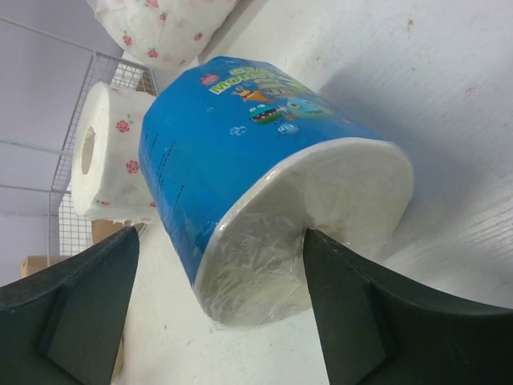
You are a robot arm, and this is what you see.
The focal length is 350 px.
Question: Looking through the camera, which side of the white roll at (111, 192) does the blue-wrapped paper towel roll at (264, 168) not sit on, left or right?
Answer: left

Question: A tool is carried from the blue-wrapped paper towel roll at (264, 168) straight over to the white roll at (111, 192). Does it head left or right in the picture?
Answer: left

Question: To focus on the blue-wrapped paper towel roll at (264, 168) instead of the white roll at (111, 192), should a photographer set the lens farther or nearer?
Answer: nearer

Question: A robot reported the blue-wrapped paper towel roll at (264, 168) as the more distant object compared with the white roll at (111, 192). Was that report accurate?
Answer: no

